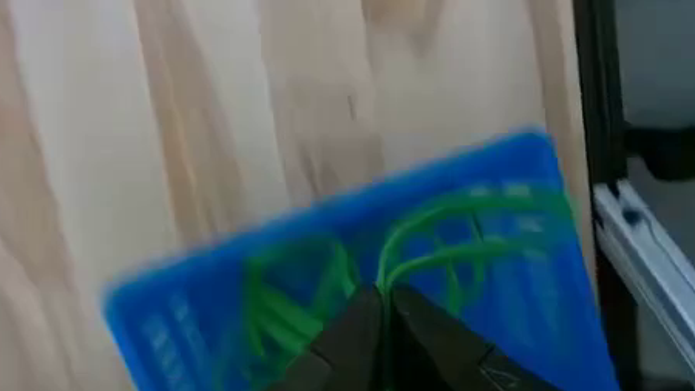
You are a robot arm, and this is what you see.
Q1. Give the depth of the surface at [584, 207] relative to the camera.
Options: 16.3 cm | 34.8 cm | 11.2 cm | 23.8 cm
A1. 23.8 cm

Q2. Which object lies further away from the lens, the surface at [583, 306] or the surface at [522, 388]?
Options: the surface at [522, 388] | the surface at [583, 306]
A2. the surface at [583, 306]

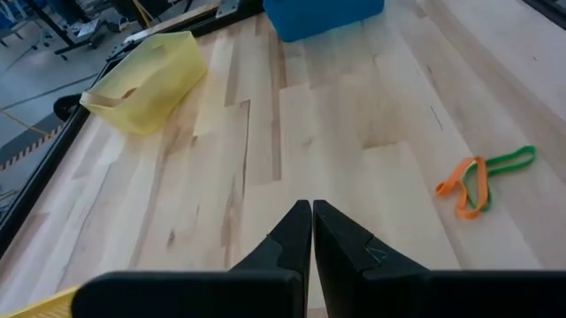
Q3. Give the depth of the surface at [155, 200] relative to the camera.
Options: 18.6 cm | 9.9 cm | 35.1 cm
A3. 35.1 cm

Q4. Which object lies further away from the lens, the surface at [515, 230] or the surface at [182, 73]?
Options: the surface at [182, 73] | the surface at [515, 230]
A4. the surface at [182, 73]

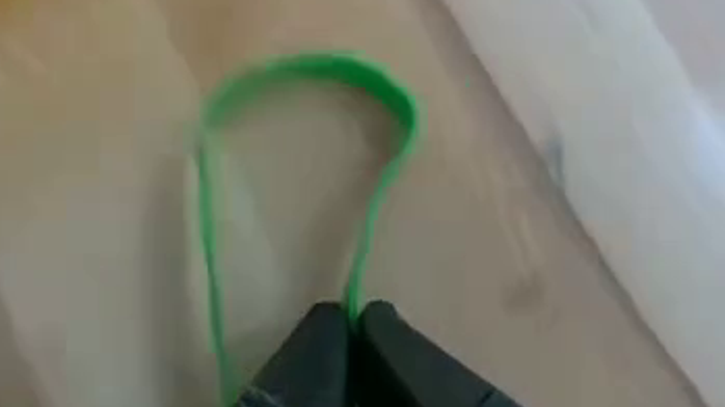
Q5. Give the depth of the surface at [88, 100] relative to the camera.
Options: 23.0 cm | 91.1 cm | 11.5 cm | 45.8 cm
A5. 11.5 cm

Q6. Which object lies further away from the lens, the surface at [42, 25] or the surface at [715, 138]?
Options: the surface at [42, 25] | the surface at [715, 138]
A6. the surface at [715, 138]

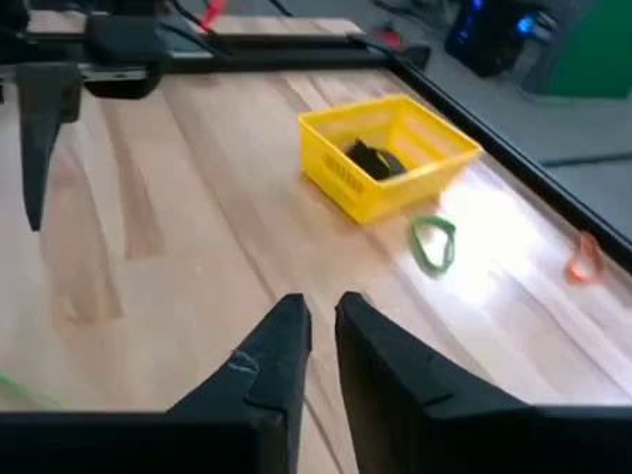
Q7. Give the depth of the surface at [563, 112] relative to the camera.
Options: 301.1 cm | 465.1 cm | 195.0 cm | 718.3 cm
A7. 301.1 cm

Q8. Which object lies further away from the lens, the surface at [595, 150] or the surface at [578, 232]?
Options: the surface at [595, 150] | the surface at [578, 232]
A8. the surface at [595, 150]

